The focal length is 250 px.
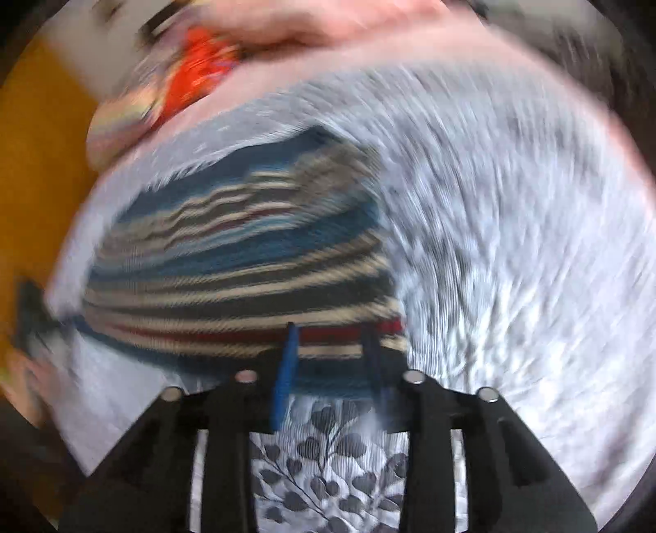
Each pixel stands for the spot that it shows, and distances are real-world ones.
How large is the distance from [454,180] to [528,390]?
219mm

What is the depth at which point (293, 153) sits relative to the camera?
281 mm

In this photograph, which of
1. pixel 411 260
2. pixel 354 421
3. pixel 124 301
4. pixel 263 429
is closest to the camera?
pixel 263 429

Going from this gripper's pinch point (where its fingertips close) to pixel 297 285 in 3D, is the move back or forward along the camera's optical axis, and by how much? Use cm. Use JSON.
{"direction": "forward", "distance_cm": 9.0}

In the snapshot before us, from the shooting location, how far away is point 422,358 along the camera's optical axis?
0.181 metres

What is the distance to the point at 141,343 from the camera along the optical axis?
25.6cm

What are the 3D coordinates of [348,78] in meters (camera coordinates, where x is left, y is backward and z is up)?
(-0.036, -0.382, 0.367)

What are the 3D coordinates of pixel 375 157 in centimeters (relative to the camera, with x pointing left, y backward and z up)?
(-5.5, -27.6, 13.4)

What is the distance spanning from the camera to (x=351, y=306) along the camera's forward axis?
200mm

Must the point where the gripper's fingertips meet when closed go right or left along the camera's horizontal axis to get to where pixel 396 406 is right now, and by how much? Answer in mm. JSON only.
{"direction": "right", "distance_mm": 21}

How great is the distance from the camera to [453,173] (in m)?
0.240

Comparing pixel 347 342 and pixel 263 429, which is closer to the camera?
pixel 263 429

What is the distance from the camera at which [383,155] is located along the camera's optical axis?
0.275 meters

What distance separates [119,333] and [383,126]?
0.491m

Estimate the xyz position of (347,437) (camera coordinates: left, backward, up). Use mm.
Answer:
(-15, -171, -136)

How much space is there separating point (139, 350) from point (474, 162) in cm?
48.4

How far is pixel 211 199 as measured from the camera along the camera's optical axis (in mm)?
285

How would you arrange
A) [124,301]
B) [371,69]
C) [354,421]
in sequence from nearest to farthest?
[354,421] < [124,301] < [371,69]

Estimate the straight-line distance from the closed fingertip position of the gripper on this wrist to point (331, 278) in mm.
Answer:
89

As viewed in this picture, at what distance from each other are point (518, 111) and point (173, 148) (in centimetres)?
72.9

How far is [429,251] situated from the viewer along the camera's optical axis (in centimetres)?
21.4

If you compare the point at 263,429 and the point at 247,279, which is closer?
the point at 263,429

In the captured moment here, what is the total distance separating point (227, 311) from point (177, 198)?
21.9 cm

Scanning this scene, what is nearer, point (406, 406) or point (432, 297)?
point (406, 406)

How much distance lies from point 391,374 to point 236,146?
1.421 ft

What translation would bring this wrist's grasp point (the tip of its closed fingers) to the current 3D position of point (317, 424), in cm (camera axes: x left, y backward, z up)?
(1.2, -5.1, -9.2)

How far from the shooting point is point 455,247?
0.208 metres
